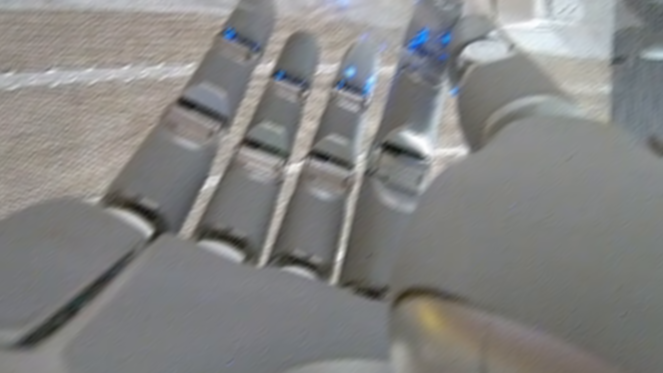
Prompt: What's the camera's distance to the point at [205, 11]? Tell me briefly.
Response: Maybe 45.2 centimetres.

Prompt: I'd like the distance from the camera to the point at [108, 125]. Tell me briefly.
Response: Its depth is about 40.8 centimetres.

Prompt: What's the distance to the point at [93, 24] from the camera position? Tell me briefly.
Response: About 39.4 centimetres.

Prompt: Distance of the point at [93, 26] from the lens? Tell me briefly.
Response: It's 39.5 centimetres away.

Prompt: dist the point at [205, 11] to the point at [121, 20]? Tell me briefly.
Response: Best guess: 8.1 centimetres.

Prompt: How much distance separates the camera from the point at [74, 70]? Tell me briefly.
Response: Somewhere near 38.9 centimetres.

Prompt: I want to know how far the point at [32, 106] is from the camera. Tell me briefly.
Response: Close to 37.3 centimetres.

